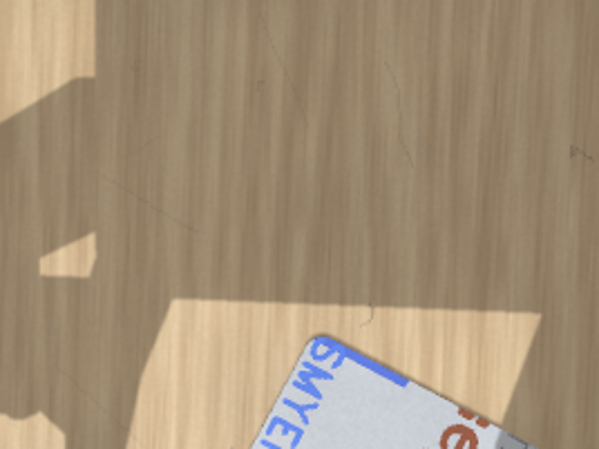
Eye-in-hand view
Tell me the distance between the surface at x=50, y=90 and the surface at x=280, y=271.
2.0 inches

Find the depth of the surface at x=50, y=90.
5.4 inches

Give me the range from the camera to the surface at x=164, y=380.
5.5 inches

